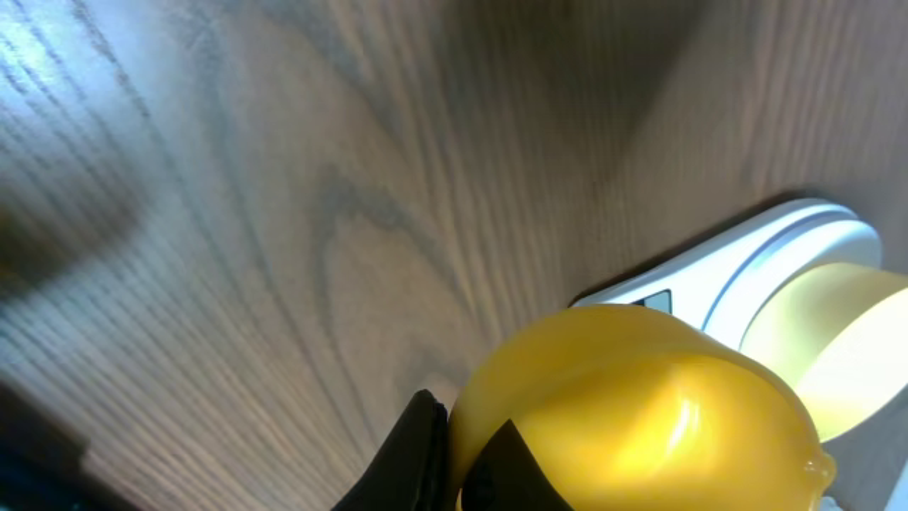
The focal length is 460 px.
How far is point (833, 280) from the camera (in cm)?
25.8
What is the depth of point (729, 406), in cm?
10.1
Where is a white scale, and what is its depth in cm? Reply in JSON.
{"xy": [714, 286], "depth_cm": 27.2}
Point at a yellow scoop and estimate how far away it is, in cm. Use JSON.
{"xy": [663, 426], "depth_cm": 10.3}
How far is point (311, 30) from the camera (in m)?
0.161
